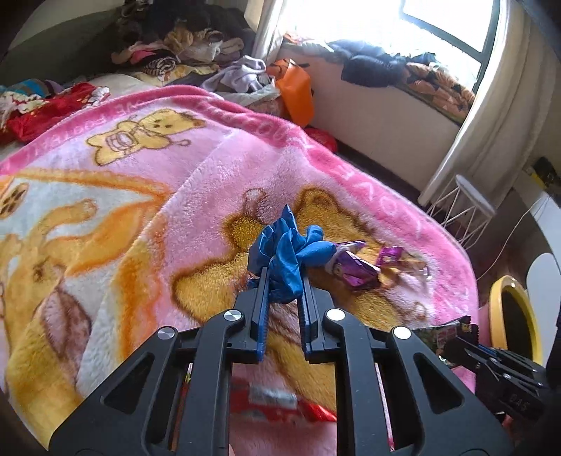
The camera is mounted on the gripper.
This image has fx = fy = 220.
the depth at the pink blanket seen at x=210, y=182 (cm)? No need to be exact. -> Roughly 20 cm.
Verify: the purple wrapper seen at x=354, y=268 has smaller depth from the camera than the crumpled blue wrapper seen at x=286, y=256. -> No
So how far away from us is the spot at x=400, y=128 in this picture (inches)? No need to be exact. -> I'd say 45 in.
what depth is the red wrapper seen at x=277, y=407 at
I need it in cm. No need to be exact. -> It's 8 cm away.
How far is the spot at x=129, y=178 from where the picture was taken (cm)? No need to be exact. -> 20 cm, roughly.
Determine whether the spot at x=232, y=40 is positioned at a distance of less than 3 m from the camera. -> Yes
